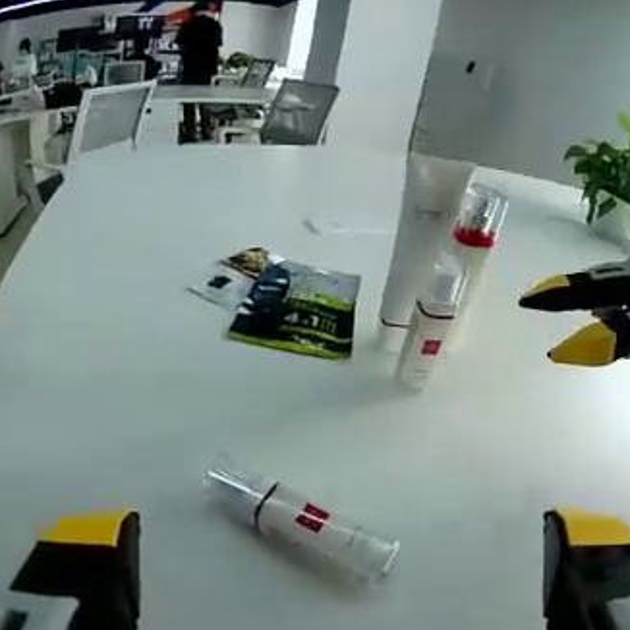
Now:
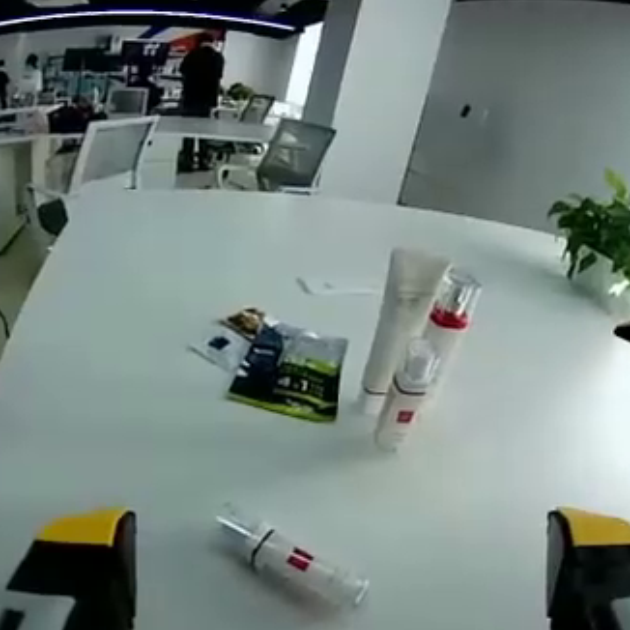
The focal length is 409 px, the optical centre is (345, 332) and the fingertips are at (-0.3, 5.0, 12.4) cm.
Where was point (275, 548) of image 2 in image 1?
[281, 505]
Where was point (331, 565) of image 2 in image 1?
[351, 523]
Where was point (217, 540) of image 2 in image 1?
[217, 500]
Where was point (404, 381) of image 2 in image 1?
[429, 303]
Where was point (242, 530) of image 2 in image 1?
[240, 486]
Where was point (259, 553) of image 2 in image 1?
[263, 513]
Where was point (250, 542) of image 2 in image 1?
[250, 499]
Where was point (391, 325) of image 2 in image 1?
[409, 251]
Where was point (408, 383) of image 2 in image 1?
[434, 305]
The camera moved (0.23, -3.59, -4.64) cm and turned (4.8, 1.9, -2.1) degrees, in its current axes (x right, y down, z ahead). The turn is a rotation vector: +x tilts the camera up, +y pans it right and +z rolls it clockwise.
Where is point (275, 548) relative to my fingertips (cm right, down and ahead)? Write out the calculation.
In image 1: (281, 505)
Lens distortion: too large to triangulate
Depth by eye ≈ 25.8 cm
Right of the camera ≈ -5.0 cm
Down from the camera ≈ 15.3 cm
Offset = (right, down, depth) − fingertips = (-5.0, 15.3, 25.8) − (-0.3, 5.0, 12.4) = (-4.7, 10.3, 13.4) cm
Between the fingers? no
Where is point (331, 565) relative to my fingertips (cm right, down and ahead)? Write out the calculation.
In image 1: (351, 523)
Lens distortion: too large to triangulate
Depth by eye ≈ 25.6 cm
Right of the camera ≈ -1.0 cm
Down from the camera ≈ 16.5 cm
Offset = (right, down, depth) − fingertips = (-1.0, 16.5, 25.6) − (-0.3, 5.0, 12.4) = (-0.7, 11.5, 13.2) cm
Between the fingers? no
